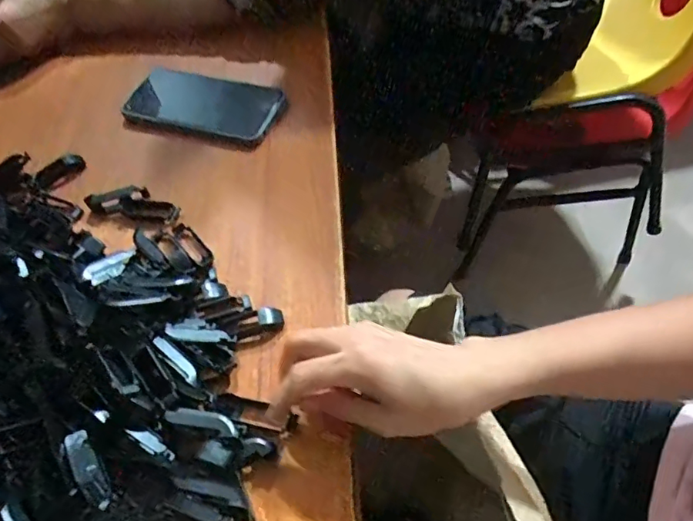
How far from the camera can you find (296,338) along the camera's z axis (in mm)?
306

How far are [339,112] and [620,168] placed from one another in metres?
0.486

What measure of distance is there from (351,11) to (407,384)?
1.850 ft

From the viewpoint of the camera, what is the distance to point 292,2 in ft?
1.874

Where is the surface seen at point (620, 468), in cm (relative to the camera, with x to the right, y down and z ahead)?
(21.6, 16.4, 39.6)

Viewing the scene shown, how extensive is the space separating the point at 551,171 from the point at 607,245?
0.254 metres

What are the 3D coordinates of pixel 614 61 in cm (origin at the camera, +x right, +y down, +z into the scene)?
(43.5, -32.3, 81.6)

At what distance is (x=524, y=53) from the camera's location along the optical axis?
683mm

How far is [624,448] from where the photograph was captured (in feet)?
1.304

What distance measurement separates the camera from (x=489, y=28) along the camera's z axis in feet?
2.144

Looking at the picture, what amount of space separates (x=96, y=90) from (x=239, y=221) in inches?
10.16

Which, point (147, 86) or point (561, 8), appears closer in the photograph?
point (147, 86)

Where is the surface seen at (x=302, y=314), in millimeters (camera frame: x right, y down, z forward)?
(-33, 41, 382)

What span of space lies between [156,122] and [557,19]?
500mm

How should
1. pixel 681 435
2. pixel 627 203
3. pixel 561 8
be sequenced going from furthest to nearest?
pixel 627 203 → pixel 561 8 → pixel 681 435

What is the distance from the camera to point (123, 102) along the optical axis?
21.25 inches

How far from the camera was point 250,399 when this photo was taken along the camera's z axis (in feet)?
1.125

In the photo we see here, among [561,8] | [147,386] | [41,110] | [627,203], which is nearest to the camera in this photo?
[147,386]

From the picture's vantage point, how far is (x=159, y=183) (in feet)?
1.569

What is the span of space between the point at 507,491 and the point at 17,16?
26.87 inches

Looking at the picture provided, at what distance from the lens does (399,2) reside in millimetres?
641

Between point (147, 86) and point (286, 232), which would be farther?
point (147, 86)

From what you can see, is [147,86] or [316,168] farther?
[147,86]
